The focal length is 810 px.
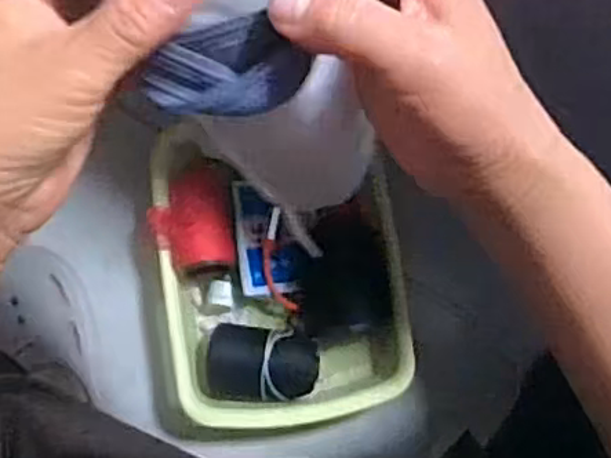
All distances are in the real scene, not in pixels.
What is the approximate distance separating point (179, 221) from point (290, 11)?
1.663 feet

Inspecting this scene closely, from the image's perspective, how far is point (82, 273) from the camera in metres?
0.80

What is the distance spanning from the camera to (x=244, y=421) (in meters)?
0.73

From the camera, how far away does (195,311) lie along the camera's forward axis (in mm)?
806

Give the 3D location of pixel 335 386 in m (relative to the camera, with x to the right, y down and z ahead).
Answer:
(0.030, 0.154, 0.794)

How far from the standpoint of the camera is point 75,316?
2.564 ft

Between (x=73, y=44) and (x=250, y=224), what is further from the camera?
(x=250, y=224)

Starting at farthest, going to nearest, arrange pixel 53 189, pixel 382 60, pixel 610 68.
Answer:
1. pixel 610 68
2. pixel 53 189
3. pixel 382 60

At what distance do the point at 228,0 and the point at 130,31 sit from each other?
0.03m

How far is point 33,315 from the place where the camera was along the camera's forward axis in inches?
29.69

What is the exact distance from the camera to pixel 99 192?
82.1cm

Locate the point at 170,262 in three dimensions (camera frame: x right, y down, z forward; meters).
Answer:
(-0.125, 0.031, 0.754)

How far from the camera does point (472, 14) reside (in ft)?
0.89

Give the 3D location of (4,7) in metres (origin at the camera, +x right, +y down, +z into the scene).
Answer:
(-0.098, -0.072, 0.268)

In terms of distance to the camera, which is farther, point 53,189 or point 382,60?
point 53,189

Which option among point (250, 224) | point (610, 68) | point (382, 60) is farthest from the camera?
point (250, 224)

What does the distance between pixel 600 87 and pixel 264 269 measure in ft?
1.27

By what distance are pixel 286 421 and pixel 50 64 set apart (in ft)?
1.75

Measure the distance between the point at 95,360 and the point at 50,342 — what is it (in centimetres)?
5.7

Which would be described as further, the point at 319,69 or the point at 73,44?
the point at 319,69

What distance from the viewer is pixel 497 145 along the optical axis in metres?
0.27

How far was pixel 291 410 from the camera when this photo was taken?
0.74 m

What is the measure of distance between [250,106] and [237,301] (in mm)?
504
